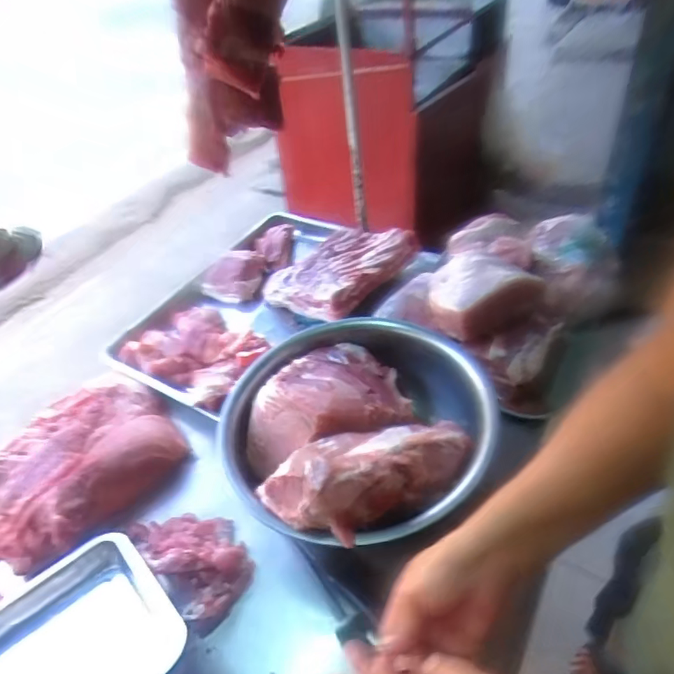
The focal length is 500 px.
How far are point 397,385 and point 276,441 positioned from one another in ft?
0.71

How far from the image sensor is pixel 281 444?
692 millimetres

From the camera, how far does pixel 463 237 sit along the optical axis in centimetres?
100.3

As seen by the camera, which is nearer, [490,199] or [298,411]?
[298,411]

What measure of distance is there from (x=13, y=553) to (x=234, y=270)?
2.133ft

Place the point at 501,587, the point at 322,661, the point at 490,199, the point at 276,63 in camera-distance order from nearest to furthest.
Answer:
1. the point at 501,587
2. the point at 322,661
3. the point at 276,63
4. the point at 490,199

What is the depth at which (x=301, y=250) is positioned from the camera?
1223 millimetres

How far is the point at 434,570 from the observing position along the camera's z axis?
39.5cm

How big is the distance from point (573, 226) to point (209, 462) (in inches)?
31.83

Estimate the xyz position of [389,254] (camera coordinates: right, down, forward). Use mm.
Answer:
(108, -169, 1027)

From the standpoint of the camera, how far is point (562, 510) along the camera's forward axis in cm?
39.3

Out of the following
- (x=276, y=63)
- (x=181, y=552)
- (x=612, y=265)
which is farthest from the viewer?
(x=612, y=265)

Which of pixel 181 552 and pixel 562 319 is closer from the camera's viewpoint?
pixel 181 552

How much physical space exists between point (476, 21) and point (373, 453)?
6.342ft

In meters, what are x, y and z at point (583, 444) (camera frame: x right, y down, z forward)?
(0.205, 0.089, 0.417)

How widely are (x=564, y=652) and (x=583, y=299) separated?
0.77 metres

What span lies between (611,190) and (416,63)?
2.427ft

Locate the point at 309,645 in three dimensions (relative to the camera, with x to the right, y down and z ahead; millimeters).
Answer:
(-33, 377, 613)

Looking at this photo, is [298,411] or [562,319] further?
[562,319]

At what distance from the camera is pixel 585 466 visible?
40.5cm

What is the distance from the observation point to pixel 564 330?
2.790ft

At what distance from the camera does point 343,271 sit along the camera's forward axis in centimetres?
101.4

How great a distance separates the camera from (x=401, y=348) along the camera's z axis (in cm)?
82.0
